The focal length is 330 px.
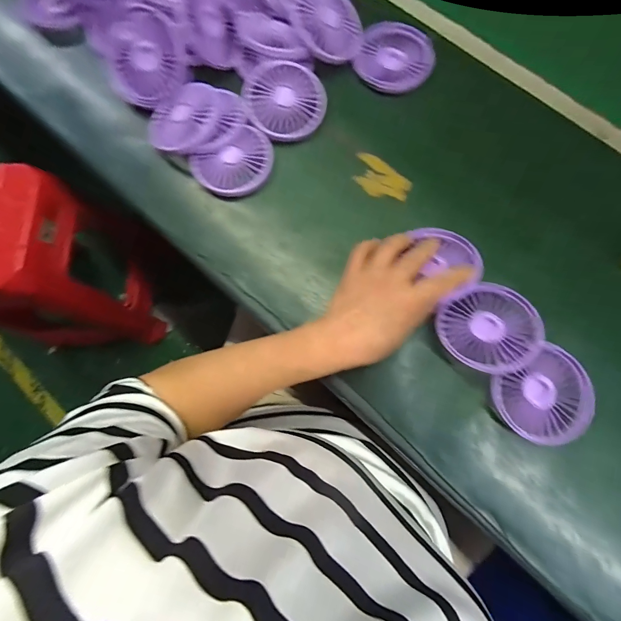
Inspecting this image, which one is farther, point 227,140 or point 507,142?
point 507,142

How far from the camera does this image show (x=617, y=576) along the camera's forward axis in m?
0.286

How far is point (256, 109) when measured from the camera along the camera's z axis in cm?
37.7

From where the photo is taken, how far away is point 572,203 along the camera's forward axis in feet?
1.569

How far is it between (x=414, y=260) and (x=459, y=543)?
0.446 metres

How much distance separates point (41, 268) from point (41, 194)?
146mm

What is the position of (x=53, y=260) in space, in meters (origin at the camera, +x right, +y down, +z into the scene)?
(-0.535, -0.104, 0.694)

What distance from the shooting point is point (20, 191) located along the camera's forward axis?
67.8 cm

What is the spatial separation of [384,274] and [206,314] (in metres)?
0.874

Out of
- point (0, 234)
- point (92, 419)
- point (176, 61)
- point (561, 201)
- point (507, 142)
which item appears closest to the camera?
point (92, 419)

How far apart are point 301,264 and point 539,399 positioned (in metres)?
0.268

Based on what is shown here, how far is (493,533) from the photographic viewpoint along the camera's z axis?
29.7cm

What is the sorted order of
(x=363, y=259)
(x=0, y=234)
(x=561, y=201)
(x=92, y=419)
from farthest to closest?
1. (x=0, y=234)
2. (x=561, y=201)
3. (x=363, y=259)
4. (x=92, y=419)

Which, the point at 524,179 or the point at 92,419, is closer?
the point at 92,419

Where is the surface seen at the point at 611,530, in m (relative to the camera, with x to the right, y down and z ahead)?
(0.272, 0.199, 0.301)

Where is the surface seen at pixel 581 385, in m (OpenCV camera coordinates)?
(0.248, 0.069, 0.305)

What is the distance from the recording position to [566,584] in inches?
11.26

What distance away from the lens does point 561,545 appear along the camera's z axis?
292 millimetres

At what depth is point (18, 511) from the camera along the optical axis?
0.457ft

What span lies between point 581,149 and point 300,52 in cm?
40.6

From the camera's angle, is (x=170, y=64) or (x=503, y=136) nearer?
(x=170, y=64)

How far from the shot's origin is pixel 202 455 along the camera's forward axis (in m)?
0.219

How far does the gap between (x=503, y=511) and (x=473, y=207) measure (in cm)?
48.8
